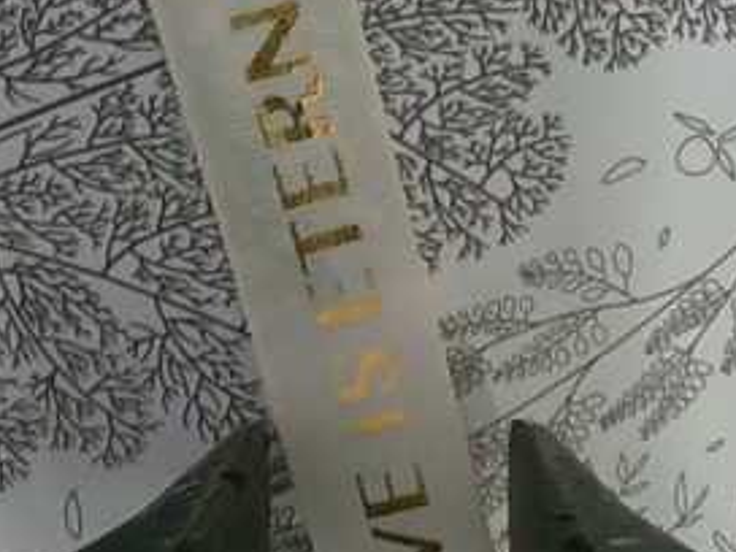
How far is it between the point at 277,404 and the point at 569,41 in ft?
0.211

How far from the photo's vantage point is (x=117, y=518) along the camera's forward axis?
0.153m

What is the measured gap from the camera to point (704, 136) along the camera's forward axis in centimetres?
14.9

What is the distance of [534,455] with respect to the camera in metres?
0.128

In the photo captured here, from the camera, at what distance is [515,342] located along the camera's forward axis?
0.153 metres

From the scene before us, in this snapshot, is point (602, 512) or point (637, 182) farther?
point (637, 182)

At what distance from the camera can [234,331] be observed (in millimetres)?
148

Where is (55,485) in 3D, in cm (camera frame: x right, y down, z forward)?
(-4.4, 3.0, 15.0)

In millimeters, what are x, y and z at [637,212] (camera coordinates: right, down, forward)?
(38, -9, 150)

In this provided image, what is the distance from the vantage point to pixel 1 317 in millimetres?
143

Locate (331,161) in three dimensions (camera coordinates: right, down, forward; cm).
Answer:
(-0.5, -1.5, 14.3)

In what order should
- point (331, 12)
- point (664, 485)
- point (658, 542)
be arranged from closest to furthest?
point (658, 542) → point (331, 12) → point (664, 485)

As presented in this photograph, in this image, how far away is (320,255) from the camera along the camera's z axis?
0.480 ft

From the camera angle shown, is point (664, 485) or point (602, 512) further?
point (664, 485)

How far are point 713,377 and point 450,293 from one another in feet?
0.142

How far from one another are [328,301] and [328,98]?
2.8 centimetres

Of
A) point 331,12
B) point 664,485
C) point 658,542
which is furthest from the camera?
point 664,485

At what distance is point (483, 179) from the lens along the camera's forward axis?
14.6 centimetres

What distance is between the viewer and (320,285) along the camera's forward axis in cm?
14.8

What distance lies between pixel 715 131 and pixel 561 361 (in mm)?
39

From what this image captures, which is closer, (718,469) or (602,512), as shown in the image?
(602,512)

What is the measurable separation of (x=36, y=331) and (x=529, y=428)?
0.069 meters
